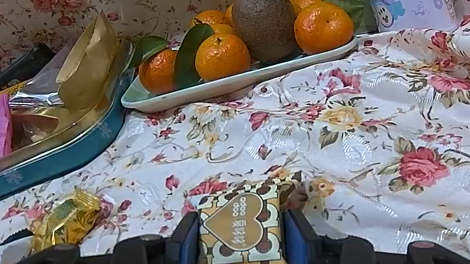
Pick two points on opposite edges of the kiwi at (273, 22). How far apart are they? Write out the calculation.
True size ≈ 4.5 cm
Endpoints: (238, 34), (294, 16)
Size in pixels = √((294 - 238)² + (34 - 16)²) = 59 px
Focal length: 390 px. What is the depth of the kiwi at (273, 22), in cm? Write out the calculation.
Distance = focal length · true size / size in pixels = 390 · 4.5 / 59 = 29.7 cm
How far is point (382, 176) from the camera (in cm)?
16.9
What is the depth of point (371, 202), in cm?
15.6
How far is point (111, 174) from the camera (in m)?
0.253
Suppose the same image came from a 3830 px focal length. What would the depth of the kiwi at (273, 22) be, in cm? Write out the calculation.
Distance = focal length · true size / size in pixels = 3830 · 4.5 / 59 = 292.1 cm
